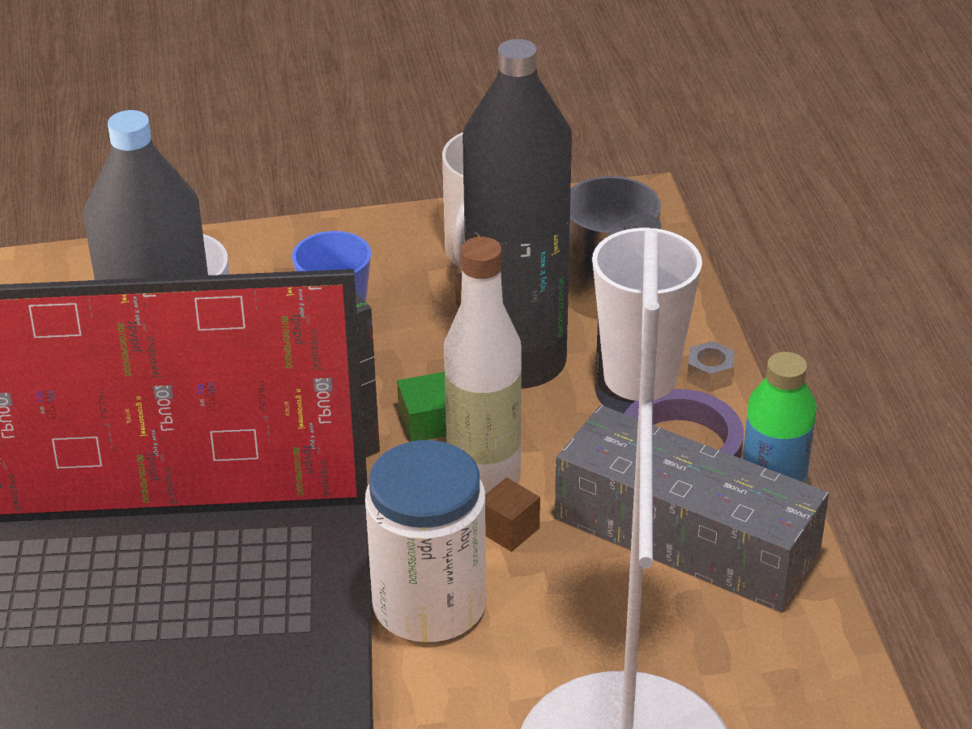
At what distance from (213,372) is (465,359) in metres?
0.191

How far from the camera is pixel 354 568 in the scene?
1.492 m

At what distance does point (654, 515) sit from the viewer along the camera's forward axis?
1.482 meters

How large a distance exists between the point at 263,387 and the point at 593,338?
0.364 metres

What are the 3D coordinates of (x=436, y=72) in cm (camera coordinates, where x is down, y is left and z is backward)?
(-53.0, 8.9, -351.3)

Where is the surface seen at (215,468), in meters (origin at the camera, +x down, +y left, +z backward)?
(0.082, 0.212, -1.517)

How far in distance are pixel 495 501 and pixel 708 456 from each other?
0.170 metres

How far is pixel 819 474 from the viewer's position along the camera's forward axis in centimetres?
269.4

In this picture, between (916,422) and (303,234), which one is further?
(916,422)

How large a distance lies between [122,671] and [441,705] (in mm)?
235

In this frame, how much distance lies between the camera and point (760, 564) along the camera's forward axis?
4.757 feet

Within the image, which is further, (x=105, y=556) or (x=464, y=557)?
(x=105, y=556)

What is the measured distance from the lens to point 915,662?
7.973ft

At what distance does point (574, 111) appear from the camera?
3.409 meters

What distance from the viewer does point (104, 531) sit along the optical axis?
152.5cm

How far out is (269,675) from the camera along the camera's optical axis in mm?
1410

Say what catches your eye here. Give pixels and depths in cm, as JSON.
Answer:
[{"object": "bottle", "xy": [523, 204], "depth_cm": 154.6}]

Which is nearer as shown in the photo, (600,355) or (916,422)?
(600,355)
